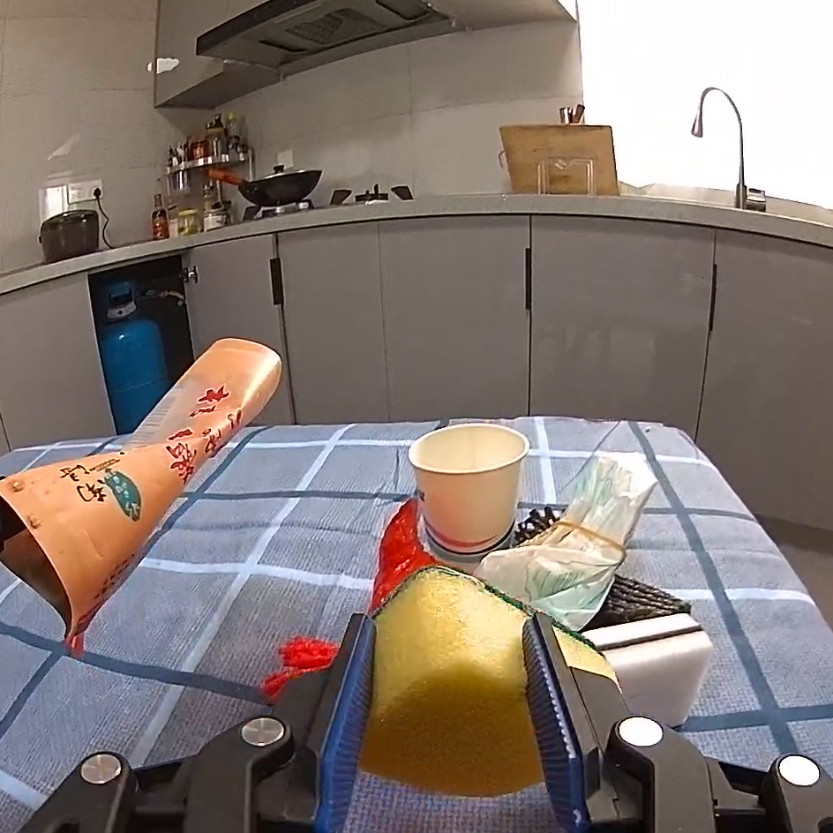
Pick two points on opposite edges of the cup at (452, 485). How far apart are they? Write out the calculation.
Physical span ≈ 6.1 cm
Endpoints: (416, 478), (517, 499)
Span in pixels = √((517 − 416)² + (499 − 478)²) = 103 px
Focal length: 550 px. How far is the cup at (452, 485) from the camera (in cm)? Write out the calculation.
Depth = focal length × physical span ÷ span in pixels = 550 × 6.1 ÷ 103 = 32.6 cm
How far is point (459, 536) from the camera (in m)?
0.324
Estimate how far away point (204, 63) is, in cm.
153.0
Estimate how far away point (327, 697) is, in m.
0.085
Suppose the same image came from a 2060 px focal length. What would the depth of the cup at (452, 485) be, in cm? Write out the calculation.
Depth = focal length × physical span ÷ span in pixels = 2060 × 6.1 ÷ 103 = 122.0 cm
